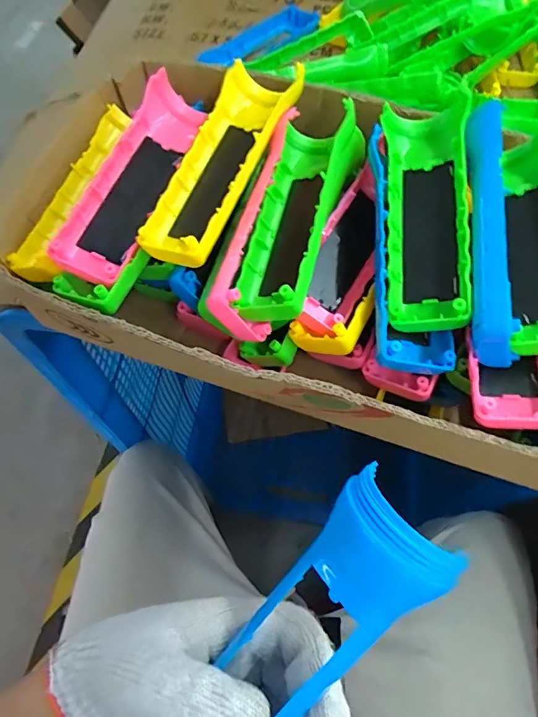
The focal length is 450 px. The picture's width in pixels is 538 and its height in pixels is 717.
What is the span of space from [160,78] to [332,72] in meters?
0.171

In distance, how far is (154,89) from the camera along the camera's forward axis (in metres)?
0.295

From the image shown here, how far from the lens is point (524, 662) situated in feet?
1.398

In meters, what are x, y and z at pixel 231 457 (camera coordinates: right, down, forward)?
(-0.090, 0.238, 1.076)

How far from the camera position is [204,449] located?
108.9 centimetres

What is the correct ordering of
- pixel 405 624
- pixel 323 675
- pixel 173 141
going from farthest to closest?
pixel 405 624 > pixel 173 141 > pixel 323 675

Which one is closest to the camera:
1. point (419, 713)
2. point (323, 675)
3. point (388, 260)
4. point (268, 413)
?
point (323, 675)

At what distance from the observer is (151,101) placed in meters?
0.290

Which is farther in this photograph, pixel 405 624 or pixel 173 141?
pixel 405 624

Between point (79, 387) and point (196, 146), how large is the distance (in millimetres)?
329

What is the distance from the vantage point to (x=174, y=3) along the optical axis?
0.551 meters

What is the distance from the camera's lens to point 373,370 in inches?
10.69

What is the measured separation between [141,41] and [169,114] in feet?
0.987

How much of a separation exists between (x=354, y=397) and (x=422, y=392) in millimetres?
57

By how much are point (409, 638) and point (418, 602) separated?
1.015 feet

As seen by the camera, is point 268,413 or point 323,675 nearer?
point 323,675

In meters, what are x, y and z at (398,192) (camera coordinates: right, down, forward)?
(0.079, -0.101, 0.273)

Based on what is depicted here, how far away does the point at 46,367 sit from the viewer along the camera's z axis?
0.433m

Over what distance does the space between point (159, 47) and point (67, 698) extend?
60.5 centimetres

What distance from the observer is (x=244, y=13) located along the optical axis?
538 mm

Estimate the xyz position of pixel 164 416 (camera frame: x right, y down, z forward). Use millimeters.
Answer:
(-191, 106, 824)

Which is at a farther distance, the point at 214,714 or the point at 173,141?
the point at 173,141

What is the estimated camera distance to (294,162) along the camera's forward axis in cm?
29.6
